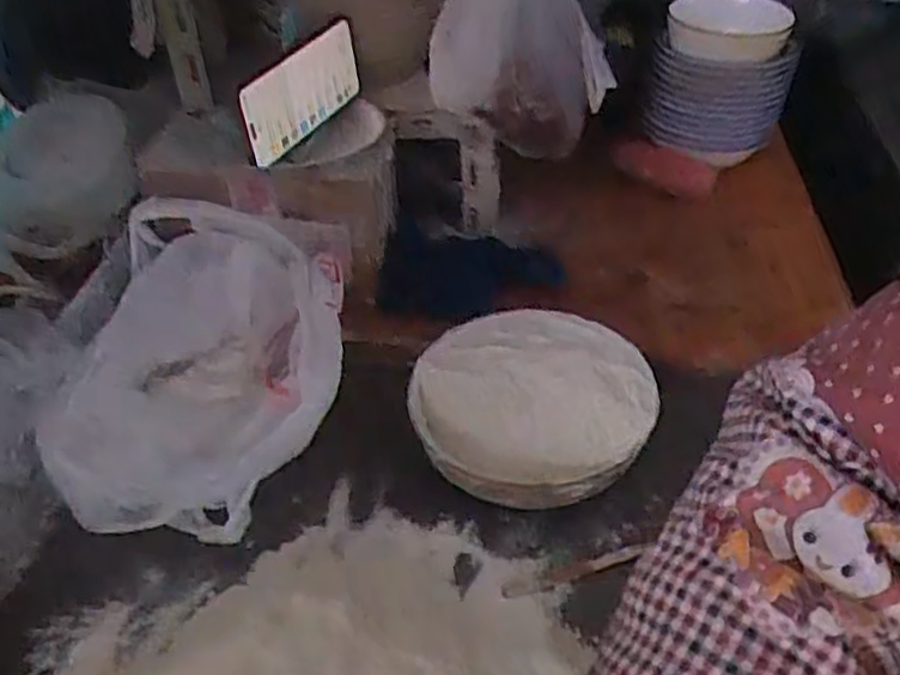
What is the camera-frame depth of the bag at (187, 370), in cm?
66.3
